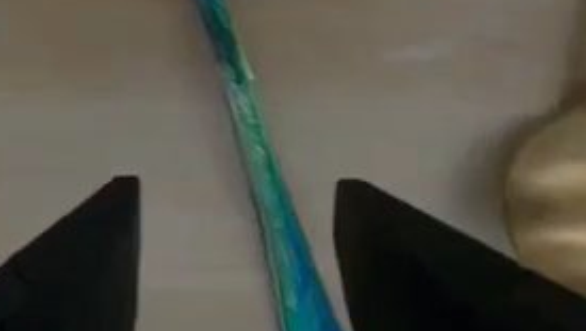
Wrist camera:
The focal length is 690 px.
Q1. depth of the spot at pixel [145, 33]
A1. 5.3 in

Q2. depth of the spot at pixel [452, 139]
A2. 6.5 in

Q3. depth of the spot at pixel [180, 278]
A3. 6.4 in

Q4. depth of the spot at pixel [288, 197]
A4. 6.3 in

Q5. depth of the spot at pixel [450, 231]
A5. 3.5 in

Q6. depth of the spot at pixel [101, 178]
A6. 5.8 in

